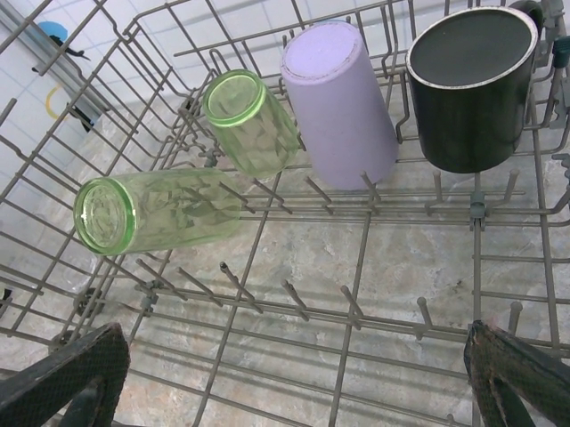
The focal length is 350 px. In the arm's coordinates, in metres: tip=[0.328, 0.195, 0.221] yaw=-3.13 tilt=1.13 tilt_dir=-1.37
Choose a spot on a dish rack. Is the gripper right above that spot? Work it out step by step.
Dish rack: pixel (305, 344)
Going straight down, the gripper lands at: (404, 419)
Error right in the image ≈ -0.064 m
Error up in the image ≈ 0.053 m
Image right, in the arm's axes = (cos(yaw), sin(yaw)) = (cos(-3.13), sin(-3.13)) = (-1.000, -0.012)
Image up, in the arm's axes = (-sin(yaw), cos(yaw)) = (0.012, -1.000)
Move = error right × image right + error up × image up = -0.064 × (-1.000, -0.012) + 0.053 × (0.012, -1.000) = (0.065, -0.052) m
Target = tip + move = (0.328, 0.195) + (0.065, -0.052) = (0.393, 0.143) m
Length of the move = √(0.065² + (-0.052)²) = 0.083 m
Lined up (within 0.02 m)? 0.083 ≥ 0.02, so no
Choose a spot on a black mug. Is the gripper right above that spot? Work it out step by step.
Black mug: pixel (469, 64)
Going straight down, the gripper lands at: (404, 419)
Error right in the image ≈ 0.097 m
Error up in the image ≈ 0.186 m
Image right, in the arm's axes = (cos(yaw), sin(yaw)) = (cos(-3.13), sin(-3.13)) = (-1.000, -0.012)
Image up, in the arm's axes = (-sin(yaw), cos(yaw)) = (0.012, -1.000)
Move = error right × image right + error up × image up = 0.097 × (-1.000, -0.012) + 0.186 × (0.012, -1.000) = (-0.095, -0.187) m
Target = tip + move = (0.328, 0.195) + (-0.095, -0.187) = (0.233, 0.008) m
Length of the move = √((-0.095)² + (-0.187)²) = 0.210 m
Lined up (within 0.02 m)? 0.210 ≥ 0.02, so no
